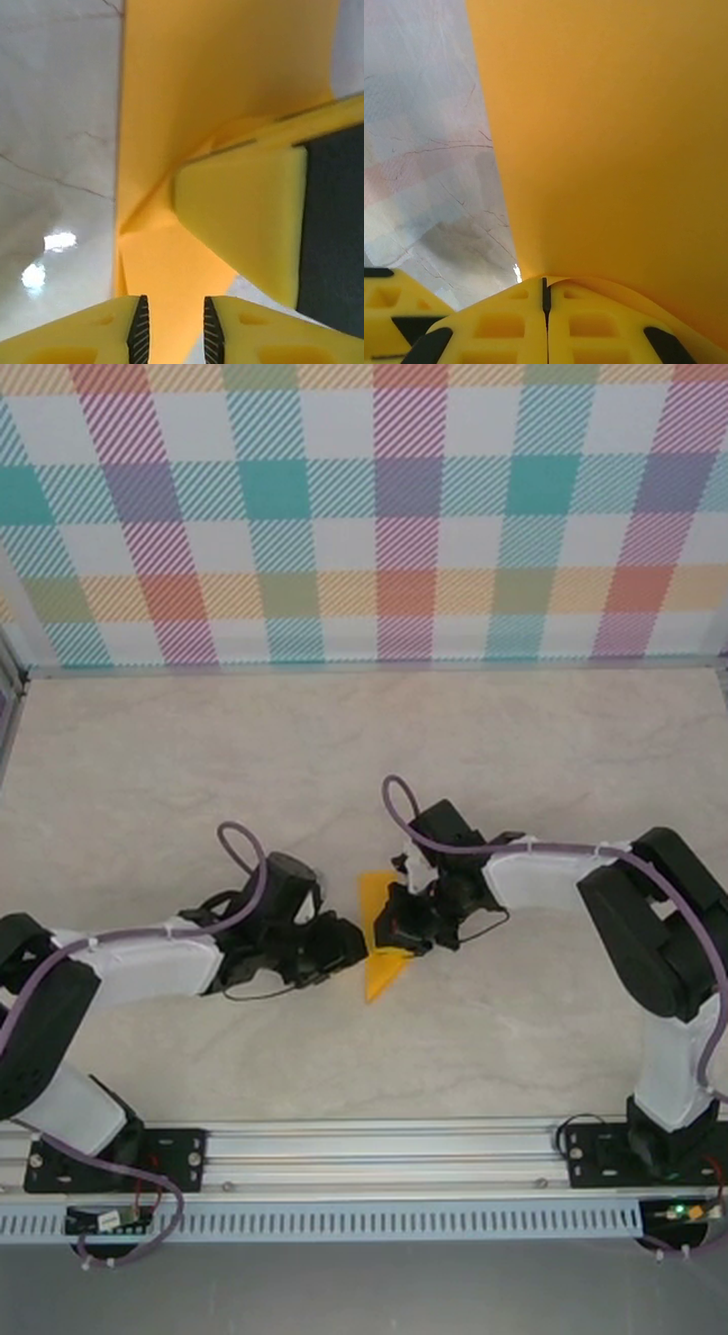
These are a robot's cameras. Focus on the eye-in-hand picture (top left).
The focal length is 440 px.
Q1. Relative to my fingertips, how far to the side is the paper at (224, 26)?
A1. Right: 1.4 centimeters.

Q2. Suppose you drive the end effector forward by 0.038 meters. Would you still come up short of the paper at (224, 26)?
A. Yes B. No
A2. A

